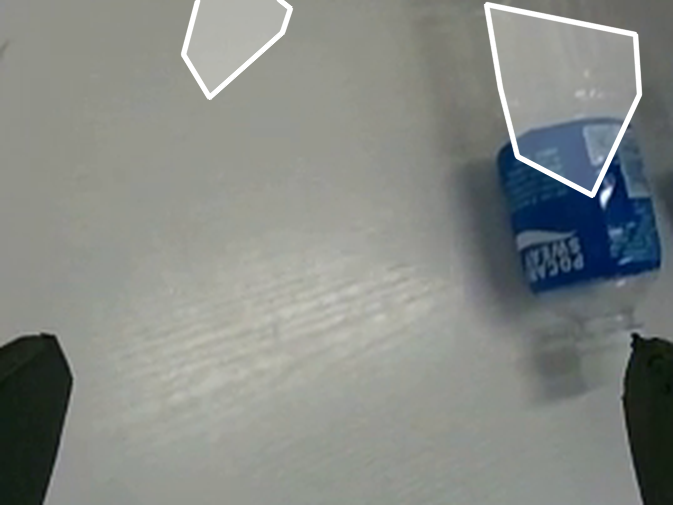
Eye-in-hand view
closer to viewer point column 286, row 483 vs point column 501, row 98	point column 286, row 483
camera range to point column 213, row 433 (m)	0.398
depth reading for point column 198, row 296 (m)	0.407
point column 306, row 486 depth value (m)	0.406
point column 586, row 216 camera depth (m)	0.411
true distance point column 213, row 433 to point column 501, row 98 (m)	0.212
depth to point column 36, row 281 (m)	0.387
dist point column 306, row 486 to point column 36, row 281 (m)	0.136
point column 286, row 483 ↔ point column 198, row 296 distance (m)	0.085
